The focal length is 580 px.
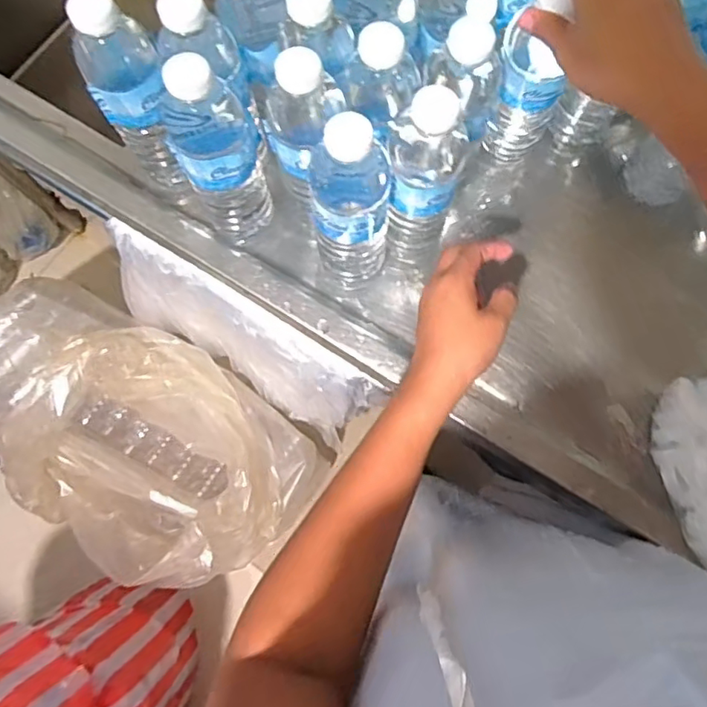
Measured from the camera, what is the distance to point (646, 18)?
1.030ft

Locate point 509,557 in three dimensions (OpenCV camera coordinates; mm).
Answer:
(103, 131, 392)

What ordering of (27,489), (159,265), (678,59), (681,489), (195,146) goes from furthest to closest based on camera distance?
(27,489) → (159,265) → (681,489) → (195,146) → (678,59)

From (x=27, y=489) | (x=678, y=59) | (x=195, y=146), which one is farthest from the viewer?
(x=27, y=489)

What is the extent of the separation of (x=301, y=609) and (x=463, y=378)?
17.9 centimetres

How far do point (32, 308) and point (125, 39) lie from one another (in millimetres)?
707

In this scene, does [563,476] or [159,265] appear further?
[159,265]

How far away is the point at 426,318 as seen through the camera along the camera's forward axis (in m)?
0.432

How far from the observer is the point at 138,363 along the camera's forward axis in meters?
1.057

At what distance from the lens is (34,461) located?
3.548ft

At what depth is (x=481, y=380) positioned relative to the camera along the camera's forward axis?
0.514 metres

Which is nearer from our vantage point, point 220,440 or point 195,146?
point 195,146

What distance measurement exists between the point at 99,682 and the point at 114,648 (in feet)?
0.292

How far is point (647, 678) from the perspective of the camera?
0.234 m

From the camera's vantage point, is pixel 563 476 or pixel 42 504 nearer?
pixel 563 476

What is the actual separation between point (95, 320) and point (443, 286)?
84.9 cm

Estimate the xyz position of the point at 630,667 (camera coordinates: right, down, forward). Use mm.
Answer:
(113, 126, 245)

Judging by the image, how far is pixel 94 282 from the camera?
1598 mm

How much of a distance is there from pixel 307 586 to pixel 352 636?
0.146ft

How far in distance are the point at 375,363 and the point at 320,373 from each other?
32.8cm

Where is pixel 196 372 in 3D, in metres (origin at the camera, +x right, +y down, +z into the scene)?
(-0.280, 0.028, 1.063)

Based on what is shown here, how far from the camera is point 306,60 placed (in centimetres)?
36.7

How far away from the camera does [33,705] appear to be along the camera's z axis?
76.5 cm
